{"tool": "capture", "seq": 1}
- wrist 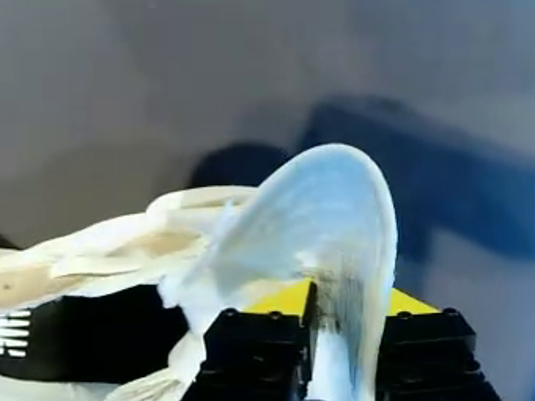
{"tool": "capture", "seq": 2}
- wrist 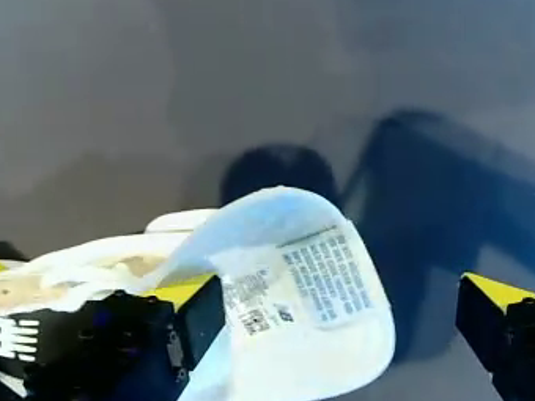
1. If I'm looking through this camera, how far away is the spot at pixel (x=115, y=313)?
8.2cm
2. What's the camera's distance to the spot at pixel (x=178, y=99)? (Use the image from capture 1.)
19.6cm
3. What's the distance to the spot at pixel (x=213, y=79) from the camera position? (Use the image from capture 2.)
20.2cm
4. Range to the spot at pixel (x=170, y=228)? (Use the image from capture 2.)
18.9cm
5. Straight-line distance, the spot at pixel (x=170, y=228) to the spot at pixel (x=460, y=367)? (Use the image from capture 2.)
24.2cm
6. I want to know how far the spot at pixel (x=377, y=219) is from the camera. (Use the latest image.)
21.0cm
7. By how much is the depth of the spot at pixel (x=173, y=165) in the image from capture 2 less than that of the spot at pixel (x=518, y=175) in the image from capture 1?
3.5cm
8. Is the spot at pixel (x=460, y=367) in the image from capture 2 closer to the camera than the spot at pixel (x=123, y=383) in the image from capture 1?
nope
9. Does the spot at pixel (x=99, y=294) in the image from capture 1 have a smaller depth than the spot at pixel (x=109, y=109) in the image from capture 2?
yep
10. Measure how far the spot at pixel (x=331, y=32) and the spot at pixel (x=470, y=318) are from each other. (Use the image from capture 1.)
25.5cm
